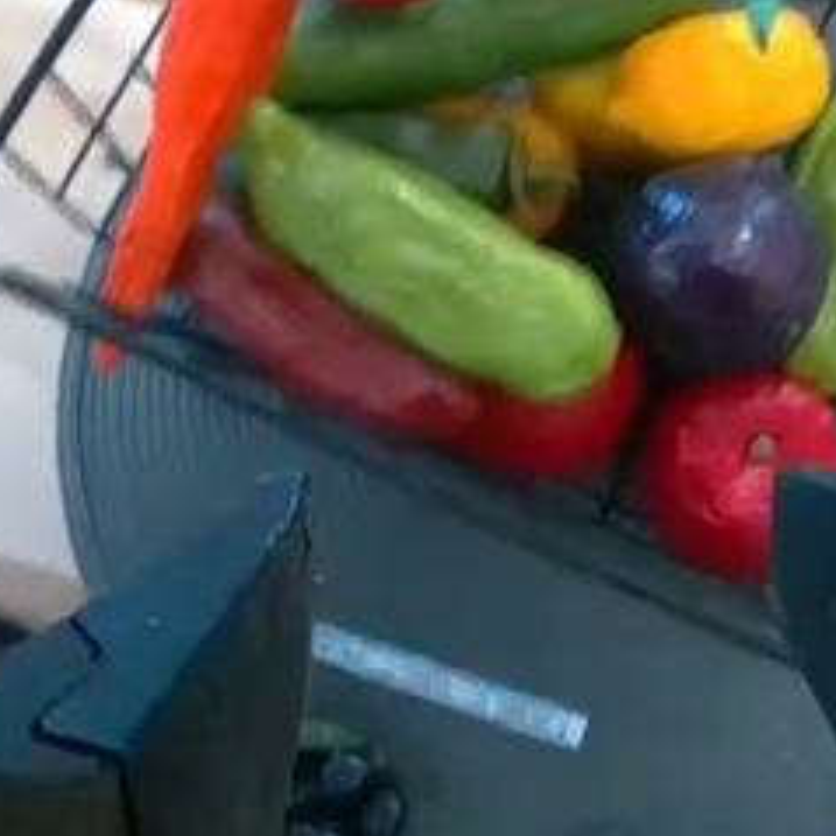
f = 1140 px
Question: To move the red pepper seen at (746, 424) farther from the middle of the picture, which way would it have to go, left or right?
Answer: right

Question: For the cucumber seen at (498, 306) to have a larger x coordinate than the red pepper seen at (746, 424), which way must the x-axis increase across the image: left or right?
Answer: left

